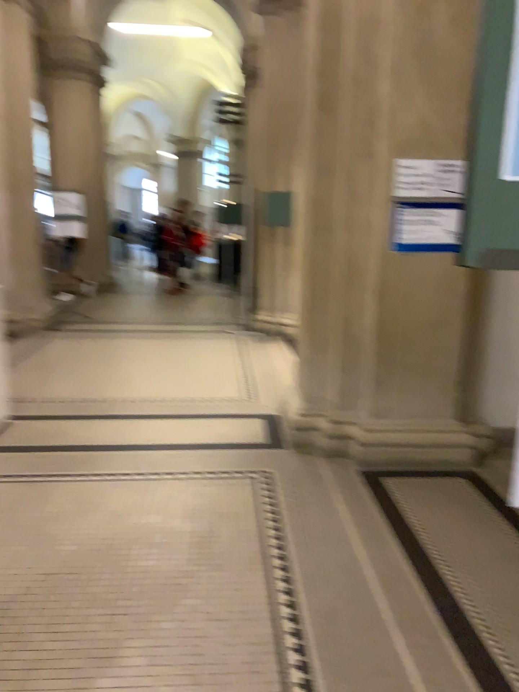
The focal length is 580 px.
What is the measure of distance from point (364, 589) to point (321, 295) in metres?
1.89

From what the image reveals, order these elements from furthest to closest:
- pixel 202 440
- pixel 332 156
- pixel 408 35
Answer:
pixel 202 440, pixel 332 156, pixel 408 35

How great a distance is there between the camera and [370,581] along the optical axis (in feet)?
7.87

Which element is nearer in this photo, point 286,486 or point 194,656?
point 194,656

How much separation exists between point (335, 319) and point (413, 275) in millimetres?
559

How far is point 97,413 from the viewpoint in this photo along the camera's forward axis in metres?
4.35

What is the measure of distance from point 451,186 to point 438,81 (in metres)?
0.58

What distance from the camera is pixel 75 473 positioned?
3355 millimetres

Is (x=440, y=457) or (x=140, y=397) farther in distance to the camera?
(x=140, y=397)

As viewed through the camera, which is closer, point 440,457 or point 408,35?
point 408,35

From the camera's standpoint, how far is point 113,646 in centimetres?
201

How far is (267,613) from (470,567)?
94 centimetres

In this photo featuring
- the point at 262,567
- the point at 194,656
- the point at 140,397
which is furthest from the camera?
the point at 140,397

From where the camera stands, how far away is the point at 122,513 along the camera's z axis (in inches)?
114

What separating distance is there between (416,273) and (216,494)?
1722 mm

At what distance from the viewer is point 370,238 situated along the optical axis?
11.3ft

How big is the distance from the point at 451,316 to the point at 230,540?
6.15 feet

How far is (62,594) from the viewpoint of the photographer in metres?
2.28

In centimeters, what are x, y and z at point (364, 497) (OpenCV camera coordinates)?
(57, 84, 314)

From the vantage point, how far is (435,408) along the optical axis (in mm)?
3611

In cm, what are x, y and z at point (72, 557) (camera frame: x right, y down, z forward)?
(-82, 93, 252)

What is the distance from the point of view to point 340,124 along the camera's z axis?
135 inches

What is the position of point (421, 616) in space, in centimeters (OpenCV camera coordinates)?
(61, 104, 219)
